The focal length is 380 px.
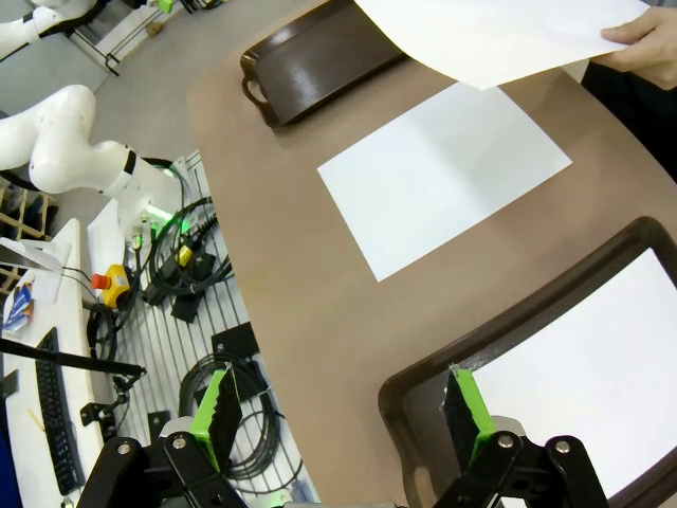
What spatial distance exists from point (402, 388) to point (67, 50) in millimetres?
4456

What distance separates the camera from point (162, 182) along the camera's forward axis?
0.801m

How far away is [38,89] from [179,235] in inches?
156.43

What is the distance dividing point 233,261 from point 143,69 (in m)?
3.426

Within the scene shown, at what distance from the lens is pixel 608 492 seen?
0.280 meters

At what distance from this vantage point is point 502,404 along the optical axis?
0.362 m

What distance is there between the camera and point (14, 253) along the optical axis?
65.9 cm

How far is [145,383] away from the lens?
748mm

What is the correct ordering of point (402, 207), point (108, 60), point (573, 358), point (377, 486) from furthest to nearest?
point (108, 60) → point (402, 207) → point (377, 486) → point (573, 358)

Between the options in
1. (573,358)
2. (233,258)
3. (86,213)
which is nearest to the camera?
(573,358)

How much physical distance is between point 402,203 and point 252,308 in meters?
0.251

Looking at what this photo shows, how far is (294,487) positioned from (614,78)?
89.2 centimetres

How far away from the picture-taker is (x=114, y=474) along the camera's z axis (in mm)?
76

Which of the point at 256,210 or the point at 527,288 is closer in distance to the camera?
the point at 527,288

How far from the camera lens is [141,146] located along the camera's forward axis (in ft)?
7.788

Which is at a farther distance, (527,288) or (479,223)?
(479,223)

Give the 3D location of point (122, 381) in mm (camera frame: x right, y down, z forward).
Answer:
(-464, 248, 686)

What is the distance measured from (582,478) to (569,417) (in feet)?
1.099

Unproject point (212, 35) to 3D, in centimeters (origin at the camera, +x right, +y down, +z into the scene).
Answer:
(-106.0, -185.8, 259.6)

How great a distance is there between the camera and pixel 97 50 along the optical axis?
3.051 m

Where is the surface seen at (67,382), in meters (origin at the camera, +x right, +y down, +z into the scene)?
(-0.701, 0.303, 0.760)

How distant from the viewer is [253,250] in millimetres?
557
